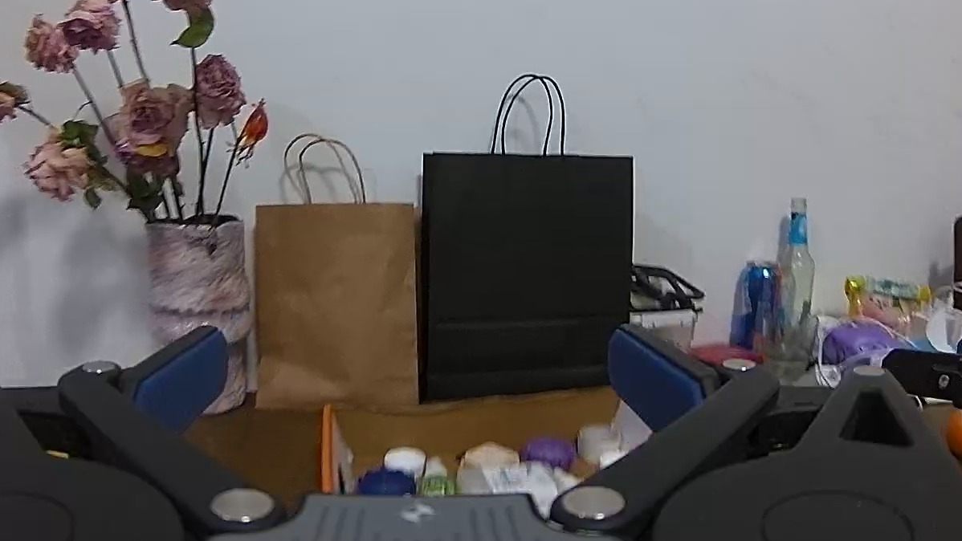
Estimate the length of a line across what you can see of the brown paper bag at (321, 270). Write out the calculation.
True size ≈ 20.5 cm
Edges: (255, 272), (414, 269)
Apparent size = √((414 − 255)² + (272 − 269)²) = 159 px
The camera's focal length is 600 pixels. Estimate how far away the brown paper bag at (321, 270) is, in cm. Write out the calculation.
Distance = focal length × true size / apparent size = 600 × 20.5 / 159 = 77.4 cm
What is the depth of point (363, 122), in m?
0.79
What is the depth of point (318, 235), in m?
0.74
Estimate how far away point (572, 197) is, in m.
0.70
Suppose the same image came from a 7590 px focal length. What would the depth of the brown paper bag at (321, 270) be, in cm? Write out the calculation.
Distance = focal length × true size / apparent size = 7590 × 20.5 / 159 = 978.6 cm
